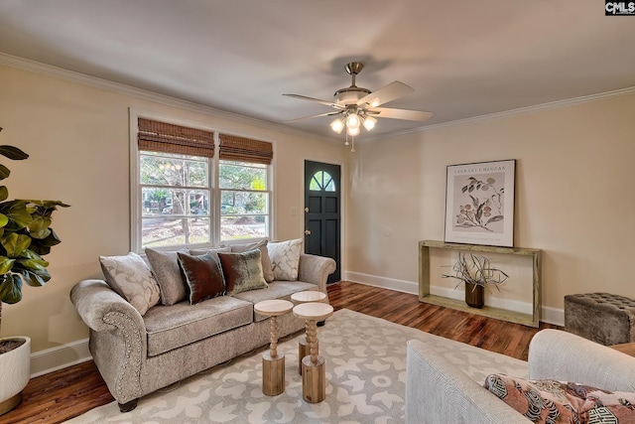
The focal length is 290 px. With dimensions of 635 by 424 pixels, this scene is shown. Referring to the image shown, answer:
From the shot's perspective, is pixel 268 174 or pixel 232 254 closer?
pixel 232 254

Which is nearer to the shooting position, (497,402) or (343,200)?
(497,402)

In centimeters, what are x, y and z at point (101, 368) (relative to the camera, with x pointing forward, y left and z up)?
(212, 156, -113)

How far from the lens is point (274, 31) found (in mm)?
1926

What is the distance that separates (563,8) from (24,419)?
4055 millimetres

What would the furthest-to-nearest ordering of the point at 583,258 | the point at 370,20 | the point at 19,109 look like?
the point at 583,258
the point at 19,109
the point at 370,20

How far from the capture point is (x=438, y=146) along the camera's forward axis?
4211 millimetres

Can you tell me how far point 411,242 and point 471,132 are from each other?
1740 mm

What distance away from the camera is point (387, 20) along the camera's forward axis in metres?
1.80

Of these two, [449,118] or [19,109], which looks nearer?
[19,109]

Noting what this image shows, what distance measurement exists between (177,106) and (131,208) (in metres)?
1.18

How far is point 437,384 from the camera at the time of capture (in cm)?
103

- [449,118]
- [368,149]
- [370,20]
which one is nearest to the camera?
[370,20]

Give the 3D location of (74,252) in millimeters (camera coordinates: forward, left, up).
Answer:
(2527, 2080, -349)

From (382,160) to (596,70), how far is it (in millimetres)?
2673

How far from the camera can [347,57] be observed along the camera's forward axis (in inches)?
88.2

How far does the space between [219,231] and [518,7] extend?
130 inches

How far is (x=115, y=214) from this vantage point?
2766mm

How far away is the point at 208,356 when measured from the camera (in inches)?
89.4

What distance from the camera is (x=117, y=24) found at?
1843mm

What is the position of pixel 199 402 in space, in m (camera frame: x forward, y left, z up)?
(1.97, 0.78, -1.27)

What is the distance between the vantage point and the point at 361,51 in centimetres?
216

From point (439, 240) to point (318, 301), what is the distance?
249cm
